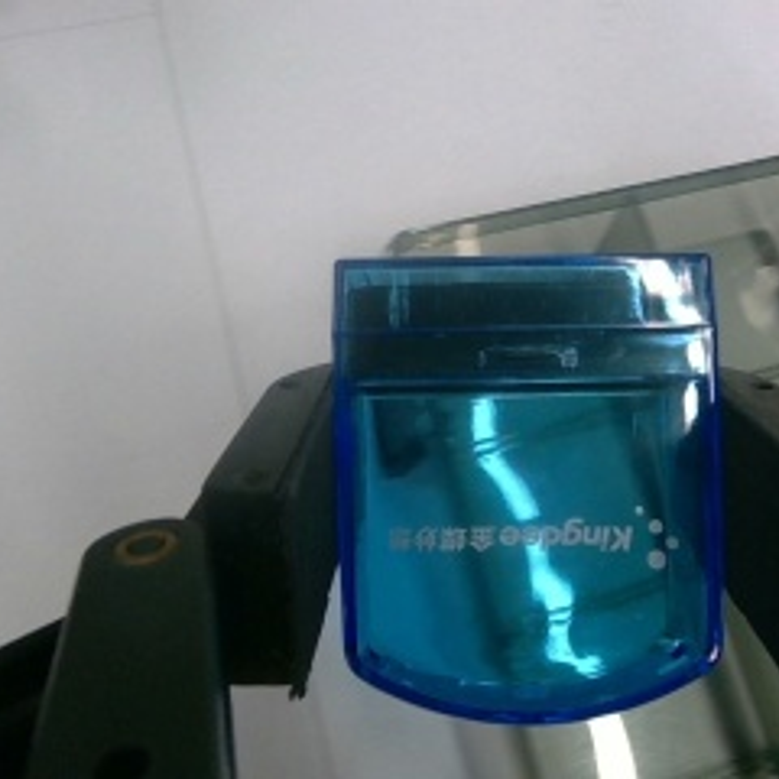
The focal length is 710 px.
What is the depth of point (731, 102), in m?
0.241
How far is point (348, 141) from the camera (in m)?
0.223
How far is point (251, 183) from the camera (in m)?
0.215
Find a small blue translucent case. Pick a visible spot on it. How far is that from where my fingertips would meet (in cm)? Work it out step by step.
Where the fingertips would meet: pixel (508, 443), depth: about 11.2 cm
Small blue translucent case: pixel (527, 462), depth: about 7.9 cm
Forward = object depth - fingertip depth = 7.9 - 11.2 = -3.3 cm
Right of the fingertips: about -0.1 cm
Down from the fingertips: about 0.0 cm
Total distance = sqrt(forward^2 + right^2 + down^2) = sqrt((-3.3)^2 + (-0.1)^2 + 0.0^2) = 3.3 cm
